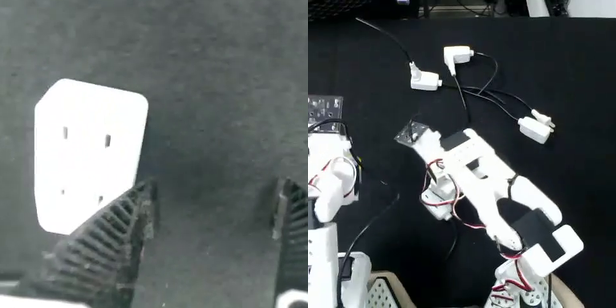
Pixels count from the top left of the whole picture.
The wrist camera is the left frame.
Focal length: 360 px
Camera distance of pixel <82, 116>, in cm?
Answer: 11.4 cm.
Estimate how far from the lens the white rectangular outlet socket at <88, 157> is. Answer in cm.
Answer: 12.2 cm.
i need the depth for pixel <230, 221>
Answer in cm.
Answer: 13.6 cm.
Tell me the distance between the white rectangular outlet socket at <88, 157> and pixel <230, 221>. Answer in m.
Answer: 0.058 m.
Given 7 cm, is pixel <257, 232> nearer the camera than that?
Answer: No.
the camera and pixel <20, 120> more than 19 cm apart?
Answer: No.
